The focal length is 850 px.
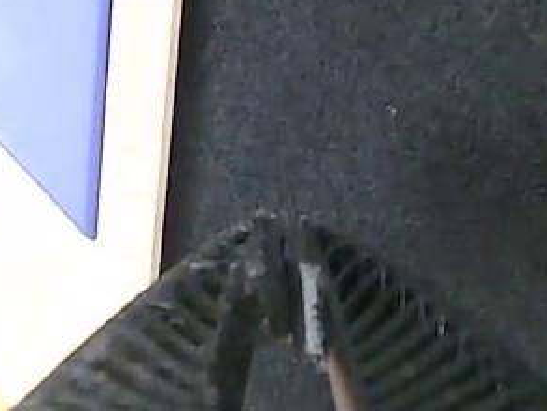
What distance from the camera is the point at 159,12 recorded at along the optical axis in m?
0.14

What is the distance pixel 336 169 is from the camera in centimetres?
15.8

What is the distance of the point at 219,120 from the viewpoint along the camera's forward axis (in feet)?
0.52

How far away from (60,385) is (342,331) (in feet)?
0.11

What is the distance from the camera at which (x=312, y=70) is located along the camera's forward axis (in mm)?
154

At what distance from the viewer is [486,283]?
0.534 ft

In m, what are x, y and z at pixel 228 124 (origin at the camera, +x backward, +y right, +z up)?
(-0.157, -0.008, 0.015)

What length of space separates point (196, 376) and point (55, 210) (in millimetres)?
69

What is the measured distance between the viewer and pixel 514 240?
0.16 meters

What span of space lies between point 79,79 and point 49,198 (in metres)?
0.03

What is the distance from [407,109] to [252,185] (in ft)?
0.11

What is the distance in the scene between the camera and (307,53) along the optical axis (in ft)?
0.50

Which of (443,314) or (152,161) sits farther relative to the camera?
(152,161)

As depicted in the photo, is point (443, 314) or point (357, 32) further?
point (357, 32)

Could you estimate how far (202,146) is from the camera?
0.520 ft

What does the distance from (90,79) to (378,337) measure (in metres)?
0.07

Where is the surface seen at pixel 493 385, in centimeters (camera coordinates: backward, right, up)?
(-9.6, 2.5, -2.0)

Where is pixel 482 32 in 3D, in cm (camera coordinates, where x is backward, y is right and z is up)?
(-15.0, 3.8, 3.1)

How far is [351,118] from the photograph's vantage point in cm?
15.6
